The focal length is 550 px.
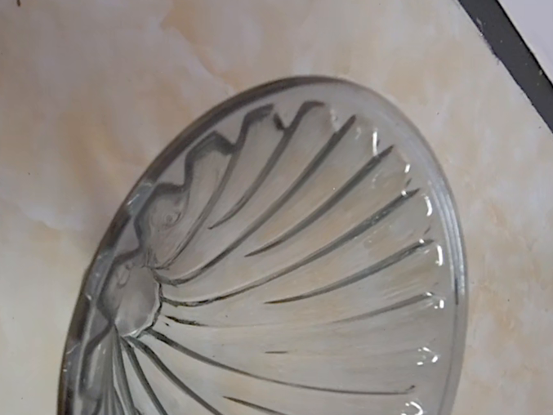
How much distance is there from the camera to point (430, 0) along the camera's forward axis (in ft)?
0.926

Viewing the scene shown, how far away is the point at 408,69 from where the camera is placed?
0.275 m

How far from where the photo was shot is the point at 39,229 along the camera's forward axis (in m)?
0.155

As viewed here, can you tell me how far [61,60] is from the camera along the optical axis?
0.159m

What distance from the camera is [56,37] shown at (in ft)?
0.518

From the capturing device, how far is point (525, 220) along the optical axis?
0.362 metres

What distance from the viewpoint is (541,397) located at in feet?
1.314

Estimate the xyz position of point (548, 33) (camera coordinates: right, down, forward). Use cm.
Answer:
(14.5, -8.7, 37.2)

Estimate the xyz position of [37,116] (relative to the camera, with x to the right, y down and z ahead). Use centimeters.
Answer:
(-7.0, -2.5, 15.4)

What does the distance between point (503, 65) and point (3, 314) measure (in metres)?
0.279

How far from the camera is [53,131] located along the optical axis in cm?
15.7

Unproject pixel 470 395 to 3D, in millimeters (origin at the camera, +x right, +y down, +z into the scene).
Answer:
(106, 102, 337)

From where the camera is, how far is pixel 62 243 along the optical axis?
160mm
